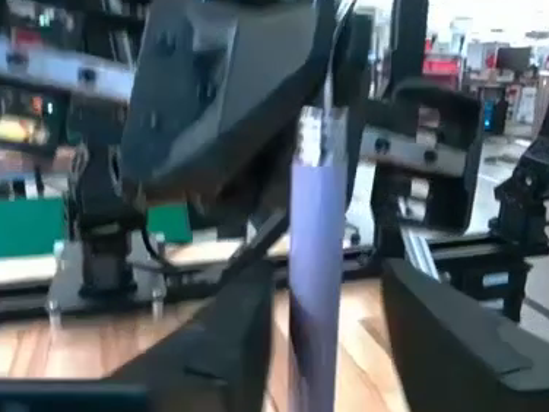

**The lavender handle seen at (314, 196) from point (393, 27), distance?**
~51.3 cm

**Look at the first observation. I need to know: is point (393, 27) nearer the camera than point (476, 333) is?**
No

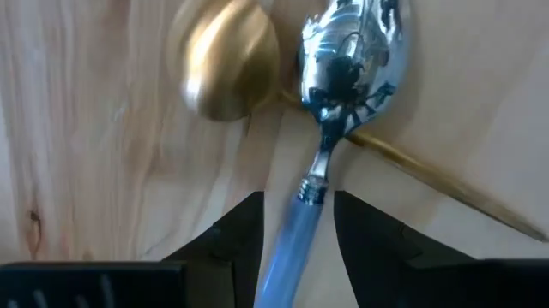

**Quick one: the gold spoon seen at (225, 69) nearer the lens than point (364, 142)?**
Yes

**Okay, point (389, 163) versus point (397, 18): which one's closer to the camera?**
Point (397, 18)

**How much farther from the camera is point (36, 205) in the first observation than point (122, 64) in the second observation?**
123.4 cm

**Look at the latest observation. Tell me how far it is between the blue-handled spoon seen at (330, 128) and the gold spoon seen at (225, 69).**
~3.9 cm

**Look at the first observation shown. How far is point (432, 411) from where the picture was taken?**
~7.9 cm

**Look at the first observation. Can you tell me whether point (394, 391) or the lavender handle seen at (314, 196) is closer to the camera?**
The lavender handle seen at (314, 196)

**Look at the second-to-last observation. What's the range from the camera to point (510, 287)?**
~69.3 cm

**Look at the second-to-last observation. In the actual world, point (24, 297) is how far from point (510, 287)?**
~65.2 cm

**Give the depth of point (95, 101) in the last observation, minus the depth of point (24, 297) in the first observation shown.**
-44.5 cm

